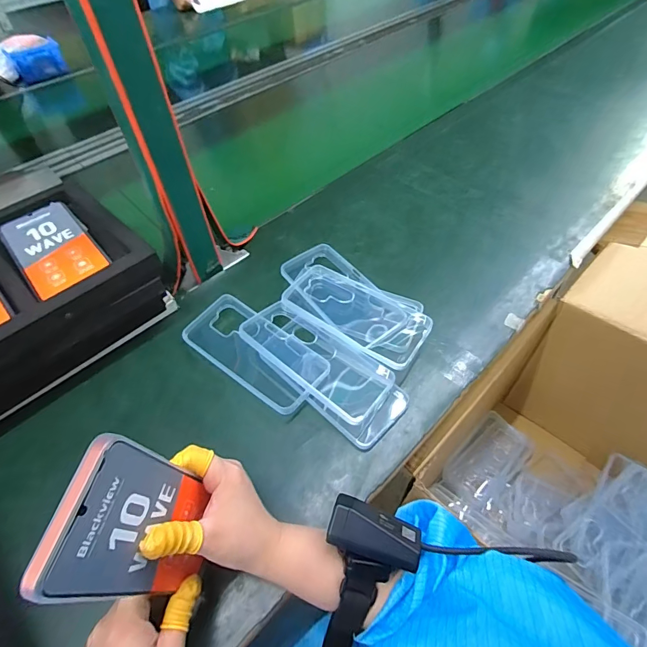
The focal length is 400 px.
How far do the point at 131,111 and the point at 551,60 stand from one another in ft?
3.403

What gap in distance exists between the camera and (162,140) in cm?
41.4

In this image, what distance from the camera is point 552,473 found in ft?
2.375

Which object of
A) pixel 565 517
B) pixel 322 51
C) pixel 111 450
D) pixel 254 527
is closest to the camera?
pixel 111 450

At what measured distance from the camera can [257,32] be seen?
7.193 feet

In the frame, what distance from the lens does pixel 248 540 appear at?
302mm

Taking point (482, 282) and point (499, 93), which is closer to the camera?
point (482, 282)

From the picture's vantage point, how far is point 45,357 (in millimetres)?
411

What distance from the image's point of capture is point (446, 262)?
1.873 feet

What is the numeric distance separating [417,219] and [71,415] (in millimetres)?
531

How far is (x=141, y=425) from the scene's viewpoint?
0.420 metres

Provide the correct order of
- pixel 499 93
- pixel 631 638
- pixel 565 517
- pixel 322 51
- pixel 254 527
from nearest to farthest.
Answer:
pixel 254 527 → pixel 631 638 → pixel 565 517 → pixel 499 93 → pixel 322 51

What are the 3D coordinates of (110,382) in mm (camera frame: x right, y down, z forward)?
(-247, 68, 463)

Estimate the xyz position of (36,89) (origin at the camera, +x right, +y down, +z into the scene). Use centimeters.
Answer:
(-77.0, -62.9, 107.6)

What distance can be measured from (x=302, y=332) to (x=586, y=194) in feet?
1.720

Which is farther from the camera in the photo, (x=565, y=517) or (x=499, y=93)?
(x=499, y=93)

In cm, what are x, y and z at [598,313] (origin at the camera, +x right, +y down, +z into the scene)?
(39.9, -1.5, 58.1)

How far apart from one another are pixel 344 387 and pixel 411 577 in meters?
0.213

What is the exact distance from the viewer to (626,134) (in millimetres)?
763

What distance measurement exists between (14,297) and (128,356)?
13.3cm

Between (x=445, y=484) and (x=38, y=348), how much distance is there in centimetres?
63.7

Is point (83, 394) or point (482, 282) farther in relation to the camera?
point (482, 282)

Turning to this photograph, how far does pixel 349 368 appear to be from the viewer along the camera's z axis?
47.7cm
